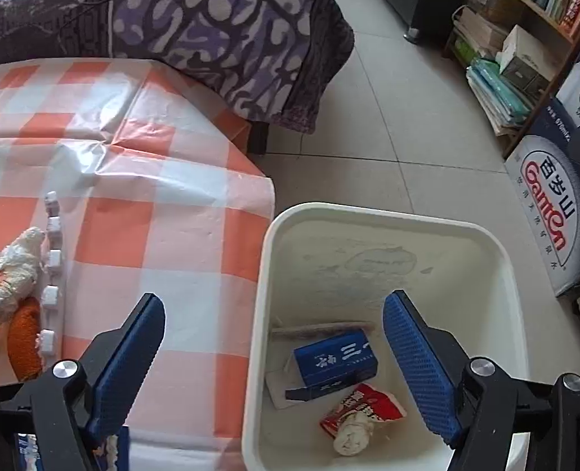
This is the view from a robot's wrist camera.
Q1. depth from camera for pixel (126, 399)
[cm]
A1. 7.8 centimetres

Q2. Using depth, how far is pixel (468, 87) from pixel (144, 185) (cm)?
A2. 103.2 centimetres

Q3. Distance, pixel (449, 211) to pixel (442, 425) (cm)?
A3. 64.6 centimetres

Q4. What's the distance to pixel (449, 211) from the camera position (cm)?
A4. 64.3 centimetres

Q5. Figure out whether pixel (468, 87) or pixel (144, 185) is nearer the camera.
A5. Pixel (144, 185)

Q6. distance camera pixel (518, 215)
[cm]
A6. 67.0 centimetres

